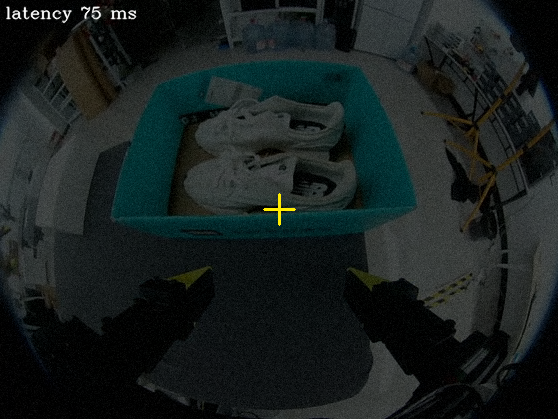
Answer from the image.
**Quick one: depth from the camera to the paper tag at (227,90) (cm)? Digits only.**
31

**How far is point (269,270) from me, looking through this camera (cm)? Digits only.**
31

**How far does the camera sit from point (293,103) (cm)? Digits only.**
29

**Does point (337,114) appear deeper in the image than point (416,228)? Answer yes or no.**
no

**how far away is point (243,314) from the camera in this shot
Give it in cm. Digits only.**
28

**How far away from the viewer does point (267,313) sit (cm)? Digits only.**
28

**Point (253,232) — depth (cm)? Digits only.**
25

